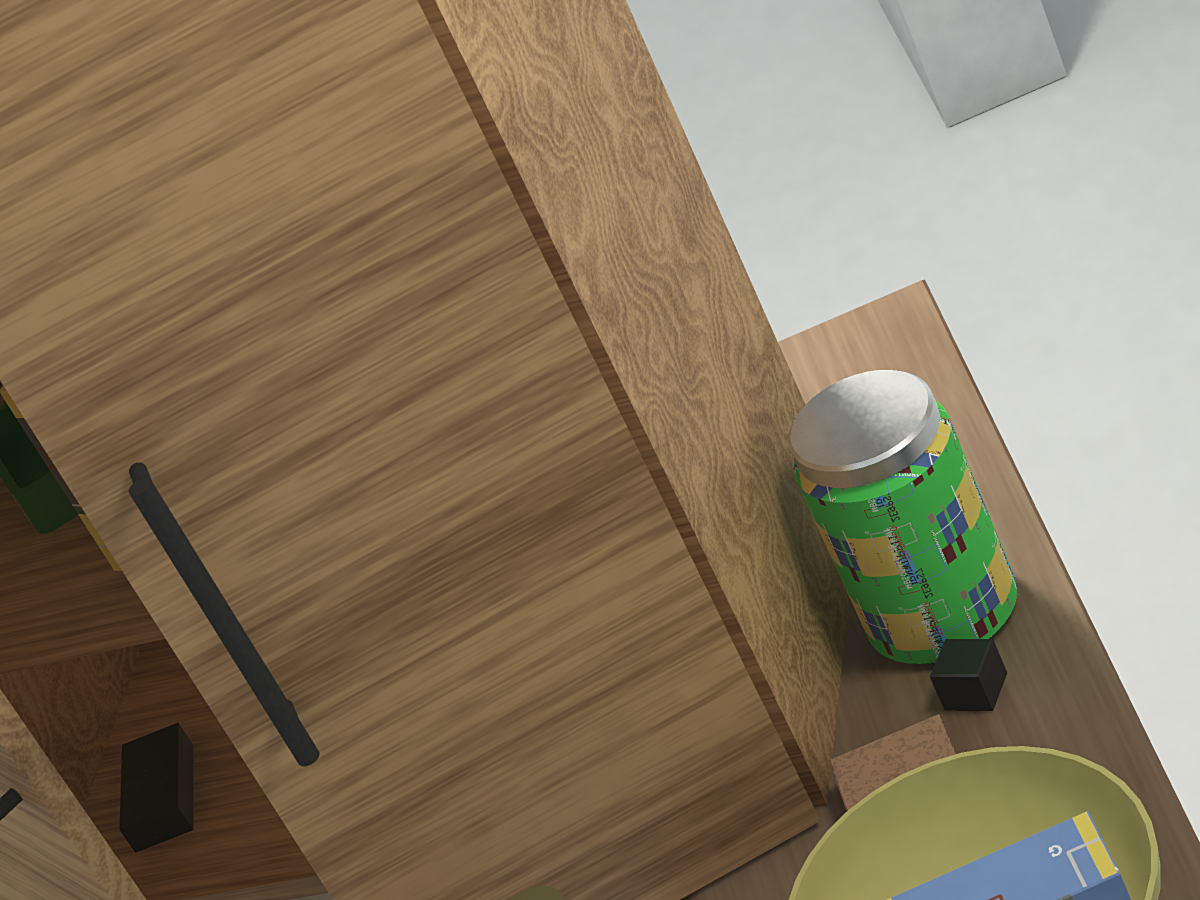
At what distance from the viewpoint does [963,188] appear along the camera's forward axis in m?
3.653

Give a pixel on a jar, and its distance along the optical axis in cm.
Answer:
[901, 514], 150.5 cm

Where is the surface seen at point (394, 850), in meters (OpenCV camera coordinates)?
(-0.098, 0.192, 1.433)

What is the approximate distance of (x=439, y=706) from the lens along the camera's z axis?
140.2cm

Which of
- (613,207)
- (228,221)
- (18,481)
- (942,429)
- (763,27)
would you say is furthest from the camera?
(763,27)

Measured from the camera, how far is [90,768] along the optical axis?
68.95 inches

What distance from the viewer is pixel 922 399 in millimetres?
1511

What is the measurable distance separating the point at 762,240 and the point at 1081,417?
0.642 m

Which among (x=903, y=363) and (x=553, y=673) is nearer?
(x=553, y=673)

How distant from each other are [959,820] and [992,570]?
0.165 m

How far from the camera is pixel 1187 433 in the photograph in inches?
123.52

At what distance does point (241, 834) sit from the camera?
5.449 ft

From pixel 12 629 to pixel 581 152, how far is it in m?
0.408

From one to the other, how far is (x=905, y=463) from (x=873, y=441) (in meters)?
0.020

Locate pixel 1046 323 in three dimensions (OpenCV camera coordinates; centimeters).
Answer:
(50.4, -14.3, 337.8)

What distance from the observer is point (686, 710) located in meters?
1.449

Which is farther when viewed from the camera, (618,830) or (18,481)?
(18,481)

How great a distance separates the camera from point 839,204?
373.2 centimetres
